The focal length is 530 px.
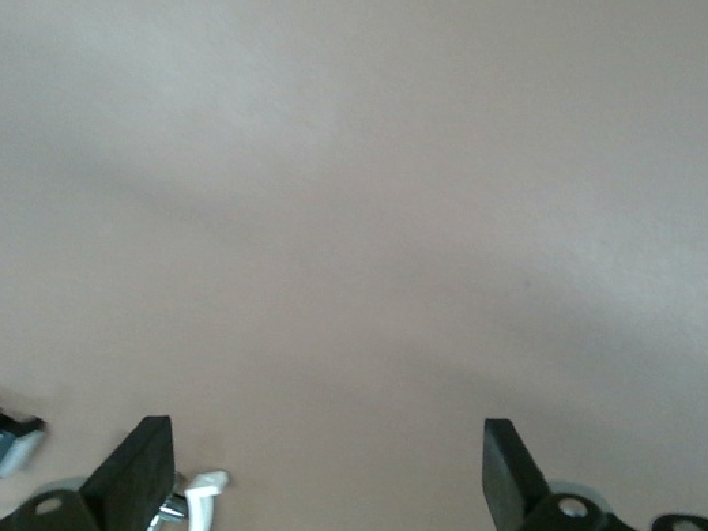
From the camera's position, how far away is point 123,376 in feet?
1.509

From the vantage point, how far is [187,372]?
45.6 cm

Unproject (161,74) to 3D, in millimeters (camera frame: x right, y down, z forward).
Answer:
(-154, -154, 418)

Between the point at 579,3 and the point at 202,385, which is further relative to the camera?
the point at 202,385

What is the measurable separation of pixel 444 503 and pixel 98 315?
33.9 cm

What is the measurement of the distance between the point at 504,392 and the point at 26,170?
1.442 ft

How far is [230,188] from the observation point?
16.92 inches

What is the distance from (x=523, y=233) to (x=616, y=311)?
0.329 ft

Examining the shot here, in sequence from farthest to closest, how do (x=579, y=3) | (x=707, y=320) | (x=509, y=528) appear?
(x=707, y=320), (x=579, y=3), (x=509, y=528)

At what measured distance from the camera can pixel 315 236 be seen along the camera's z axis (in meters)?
0.432

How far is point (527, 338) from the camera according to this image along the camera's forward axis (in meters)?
0.435

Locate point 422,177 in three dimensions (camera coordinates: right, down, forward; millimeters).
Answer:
(55, -70, 420)

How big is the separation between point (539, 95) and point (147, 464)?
14.98 inches

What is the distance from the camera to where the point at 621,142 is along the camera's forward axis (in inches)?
16.02

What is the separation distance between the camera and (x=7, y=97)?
428 millimetres

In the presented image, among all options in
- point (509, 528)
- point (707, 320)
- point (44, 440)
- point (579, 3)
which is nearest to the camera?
point (509, 528)

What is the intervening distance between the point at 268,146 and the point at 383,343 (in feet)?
0.613

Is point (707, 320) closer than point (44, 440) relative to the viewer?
Yes

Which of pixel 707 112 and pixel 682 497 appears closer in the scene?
pixel 707 112

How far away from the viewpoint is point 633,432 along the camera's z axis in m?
0.443

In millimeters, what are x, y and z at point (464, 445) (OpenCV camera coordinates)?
(95, 154, 453)

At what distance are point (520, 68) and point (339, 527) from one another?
0.415 meters

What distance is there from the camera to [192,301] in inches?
17.57
